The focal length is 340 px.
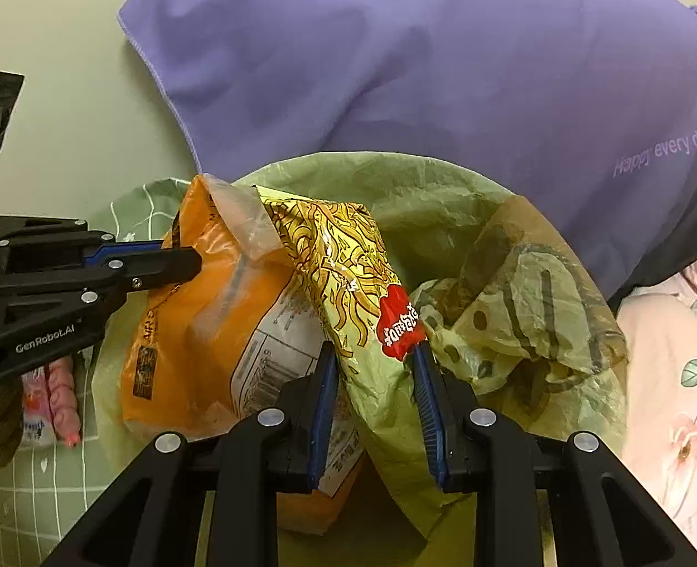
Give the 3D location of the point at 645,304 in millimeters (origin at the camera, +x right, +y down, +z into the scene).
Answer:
(464, 40, 391)

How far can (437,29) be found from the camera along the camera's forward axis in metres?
0.179

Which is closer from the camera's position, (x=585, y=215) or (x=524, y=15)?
(x=524, y=15)

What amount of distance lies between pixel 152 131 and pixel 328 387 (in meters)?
0.333

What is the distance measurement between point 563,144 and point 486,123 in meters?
0.103

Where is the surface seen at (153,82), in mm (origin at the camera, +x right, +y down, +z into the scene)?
(-191, -189, 251)

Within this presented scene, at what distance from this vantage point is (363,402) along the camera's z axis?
0.103m

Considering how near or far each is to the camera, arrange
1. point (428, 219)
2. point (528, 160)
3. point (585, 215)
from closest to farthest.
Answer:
point (428, 219) < point (528, 160) < point (585, 215)

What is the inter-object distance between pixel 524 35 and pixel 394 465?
0.292 m

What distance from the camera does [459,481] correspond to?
0.066 m

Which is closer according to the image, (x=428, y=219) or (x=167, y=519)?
(x=167, y=519)

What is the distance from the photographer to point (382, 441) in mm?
102

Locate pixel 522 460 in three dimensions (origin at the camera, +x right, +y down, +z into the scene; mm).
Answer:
(37, 39, 60)

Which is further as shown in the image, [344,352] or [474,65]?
[474,65]

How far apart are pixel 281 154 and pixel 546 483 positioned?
23.3cm

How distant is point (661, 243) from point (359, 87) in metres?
0.580

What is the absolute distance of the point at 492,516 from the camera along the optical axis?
0.049 meters

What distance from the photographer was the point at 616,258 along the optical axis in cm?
34.6

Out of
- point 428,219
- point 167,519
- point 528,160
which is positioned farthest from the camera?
point 528,160

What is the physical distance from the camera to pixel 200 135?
24.4 cm

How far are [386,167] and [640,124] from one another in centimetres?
37.5

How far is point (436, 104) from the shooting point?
8.09 inches

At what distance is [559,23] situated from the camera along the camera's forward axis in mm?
188
